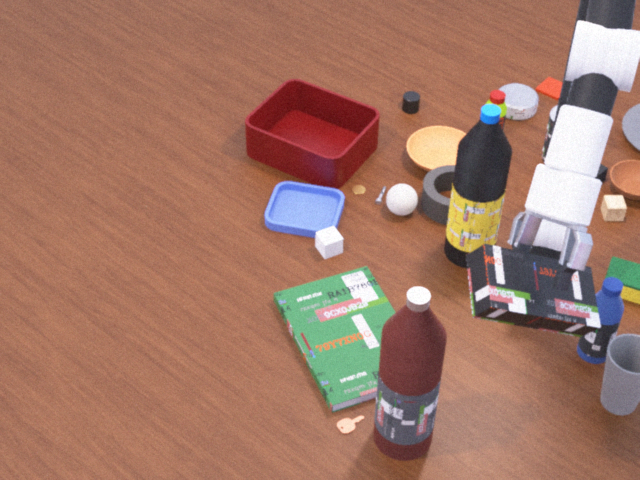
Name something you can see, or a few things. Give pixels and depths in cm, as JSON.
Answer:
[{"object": "tray", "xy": [303, 208], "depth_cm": 196.5}, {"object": "bin", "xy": [314, 130], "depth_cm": 212.8}]

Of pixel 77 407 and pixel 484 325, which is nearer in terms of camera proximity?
pixel 77 407

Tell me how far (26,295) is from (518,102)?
3.356ft

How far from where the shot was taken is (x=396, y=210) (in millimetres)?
1931

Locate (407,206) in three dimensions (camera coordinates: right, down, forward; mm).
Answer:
(157, -60, 1924)

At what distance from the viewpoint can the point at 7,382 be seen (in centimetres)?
167.5

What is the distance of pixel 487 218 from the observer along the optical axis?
1784mm

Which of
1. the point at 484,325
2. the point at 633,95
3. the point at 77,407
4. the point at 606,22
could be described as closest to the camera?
the point at 606,22

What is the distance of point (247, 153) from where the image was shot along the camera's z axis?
2.073 m

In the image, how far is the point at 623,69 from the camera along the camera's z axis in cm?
129.4

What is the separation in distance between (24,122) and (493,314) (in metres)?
1.194

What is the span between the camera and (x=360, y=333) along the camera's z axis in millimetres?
1731

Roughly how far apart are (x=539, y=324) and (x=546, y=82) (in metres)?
1.015

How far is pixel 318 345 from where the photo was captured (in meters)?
1.712

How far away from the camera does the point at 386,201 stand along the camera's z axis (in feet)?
6.385

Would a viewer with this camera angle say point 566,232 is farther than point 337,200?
No

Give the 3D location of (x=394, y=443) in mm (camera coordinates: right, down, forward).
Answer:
(108, 295, 1556)

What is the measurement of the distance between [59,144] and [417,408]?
3.190 feet
